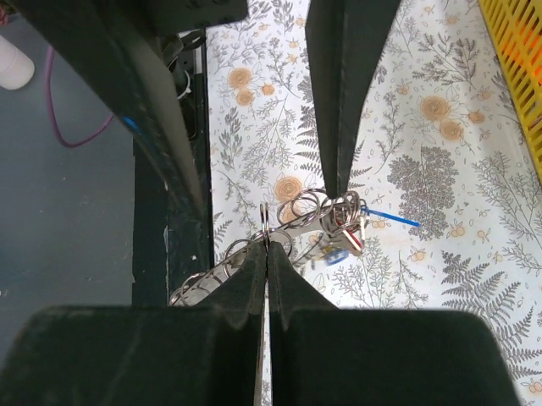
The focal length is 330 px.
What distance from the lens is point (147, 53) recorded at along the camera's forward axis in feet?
0.328

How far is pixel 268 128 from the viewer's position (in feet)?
1.674

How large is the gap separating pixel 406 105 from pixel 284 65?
0.666ft

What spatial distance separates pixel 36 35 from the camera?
673mm

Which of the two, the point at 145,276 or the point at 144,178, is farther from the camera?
the point at 144,178

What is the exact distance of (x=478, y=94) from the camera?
464mm

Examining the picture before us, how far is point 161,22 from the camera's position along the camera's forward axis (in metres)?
0.125

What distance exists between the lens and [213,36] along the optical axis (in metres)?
0.585

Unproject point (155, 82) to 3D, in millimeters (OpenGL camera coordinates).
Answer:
(-36, 39, -103)

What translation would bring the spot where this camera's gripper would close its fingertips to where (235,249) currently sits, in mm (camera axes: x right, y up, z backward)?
(-49, -40, -316)

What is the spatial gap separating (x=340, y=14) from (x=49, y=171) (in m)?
0.627

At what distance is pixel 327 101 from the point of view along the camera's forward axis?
11.5 cm

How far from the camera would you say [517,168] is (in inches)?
16.75

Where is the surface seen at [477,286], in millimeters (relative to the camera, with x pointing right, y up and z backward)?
(247, -95, -395)

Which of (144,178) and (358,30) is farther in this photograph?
(144,178)

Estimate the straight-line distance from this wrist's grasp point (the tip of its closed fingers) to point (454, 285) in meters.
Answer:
0.344

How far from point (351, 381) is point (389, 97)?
1.702 feet

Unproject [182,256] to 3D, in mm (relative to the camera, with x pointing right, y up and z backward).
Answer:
(-127, -72, -476)

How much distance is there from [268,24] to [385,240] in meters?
0.415

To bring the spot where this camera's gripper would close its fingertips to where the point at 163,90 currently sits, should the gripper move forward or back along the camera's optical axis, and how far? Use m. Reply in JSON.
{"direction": "back", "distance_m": 0.040}

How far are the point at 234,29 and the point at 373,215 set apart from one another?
406 mm

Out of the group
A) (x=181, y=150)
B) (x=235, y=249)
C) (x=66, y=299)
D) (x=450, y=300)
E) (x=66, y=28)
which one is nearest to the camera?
(x=66, y=28)

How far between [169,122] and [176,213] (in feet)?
1.325

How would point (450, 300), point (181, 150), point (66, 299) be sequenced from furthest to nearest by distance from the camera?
point (66, 299) > point (450, 300) > point (181, 150)

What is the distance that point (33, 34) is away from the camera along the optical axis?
0.676 metres

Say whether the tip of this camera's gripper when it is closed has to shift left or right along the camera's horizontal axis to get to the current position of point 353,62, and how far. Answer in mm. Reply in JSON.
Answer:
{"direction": "right", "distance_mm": 25}

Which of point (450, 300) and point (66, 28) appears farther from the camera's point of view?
point (450, 300)
